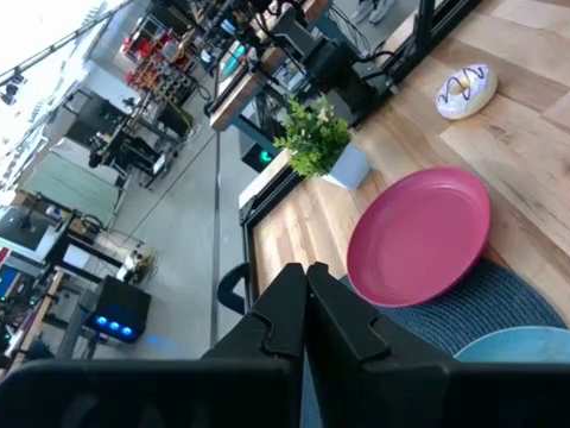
fingers-to-blue plate located at (x=520, y=344) vertical offset, tool frame ... down: 16 cm
sideways alignment to the blue plate located at (x=520, y=344) ... right: 20 cm
gripper approach offset of the blue plate located at (x=520, y=344) ... 18 cm
